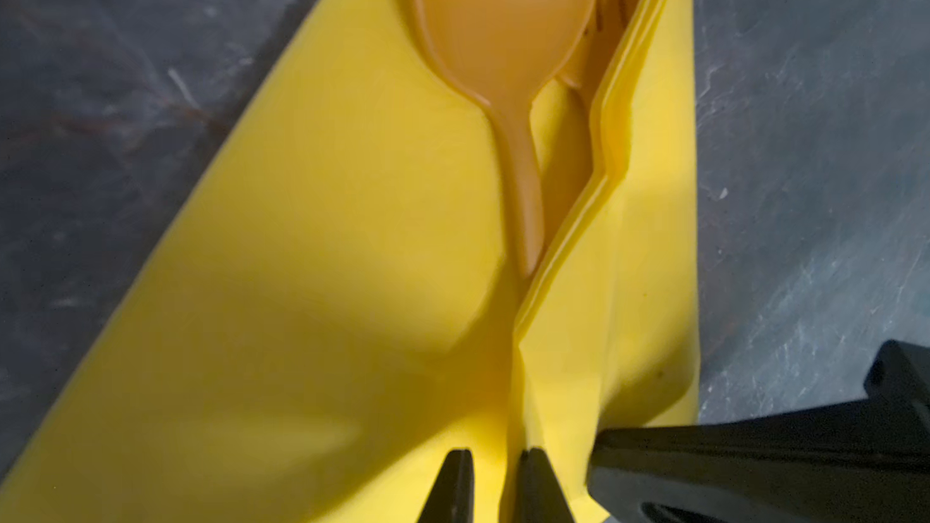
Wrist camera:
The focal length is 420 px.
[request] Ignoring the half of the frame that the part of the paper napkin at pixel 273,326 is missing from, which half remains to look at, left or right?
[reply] Left.
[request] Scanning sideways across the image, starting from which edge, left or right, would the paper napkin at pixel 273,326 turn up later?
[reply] Right.
